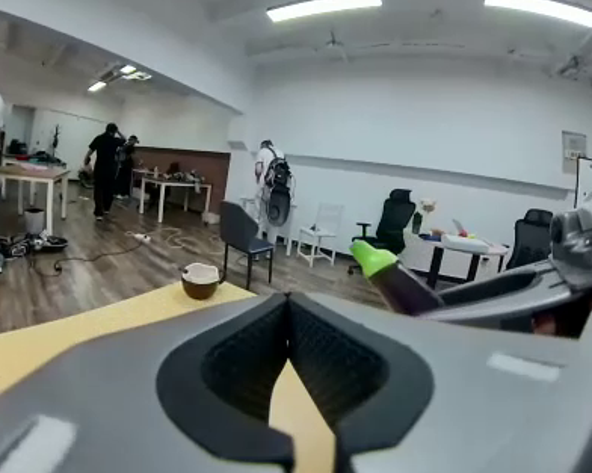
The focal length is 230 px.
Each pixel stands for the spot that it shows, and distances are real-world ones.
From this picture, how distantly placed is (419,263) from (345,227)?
125.9 cm

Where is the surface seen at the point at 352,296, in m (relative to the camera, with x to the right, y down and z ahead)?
(0.618, 0.677, 2.525)

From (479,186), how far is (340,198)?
83.43 inches

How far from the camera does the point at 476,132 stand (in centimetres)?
254.1

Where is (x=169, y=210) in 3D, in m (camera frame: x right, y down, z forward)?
(-2.953, -0.511, 4.921)

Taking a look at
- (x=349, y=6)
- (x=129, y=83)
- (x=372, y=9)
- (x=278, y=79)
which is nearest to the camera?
(x=349, y=6)

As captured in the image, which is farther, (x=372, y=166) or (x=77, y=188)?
(x=77, y=188)

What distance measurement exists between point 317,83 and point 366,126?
1154mm

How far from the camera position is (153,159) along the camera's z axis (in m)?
5.52

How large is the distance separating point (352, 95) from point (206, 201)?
3799 mm

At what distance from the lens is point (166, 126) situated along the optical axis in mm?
4990

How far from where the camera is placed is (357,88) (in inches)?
120.46

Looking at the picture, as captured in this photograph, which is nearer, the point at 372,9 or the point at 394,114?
the point at 372,9

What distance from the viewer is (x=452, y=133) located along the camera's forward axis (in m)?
2.69

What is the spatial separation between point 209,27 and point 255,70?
135.5 centimetres

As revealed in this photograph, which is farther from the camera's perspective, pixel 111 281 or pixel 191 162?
pixel 191 162

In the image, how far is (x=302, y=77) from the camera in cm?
336.8

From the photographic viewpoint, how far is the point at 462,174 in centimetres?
279.6

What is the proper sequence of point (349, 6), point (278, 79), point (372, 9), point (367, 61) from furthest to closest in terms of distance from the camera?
point (278, 79) → point (367, 61) → point (372, 9) → point (349, 6)

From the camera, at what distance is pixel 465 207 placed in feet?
9.44

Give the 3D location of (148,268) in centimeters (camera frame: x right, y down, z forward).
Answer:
(-158.1, 40.2, 226.1)

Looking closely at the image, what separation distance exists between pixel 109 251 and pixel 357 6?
3.91 m

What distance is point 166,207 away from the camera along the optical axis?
5.21m
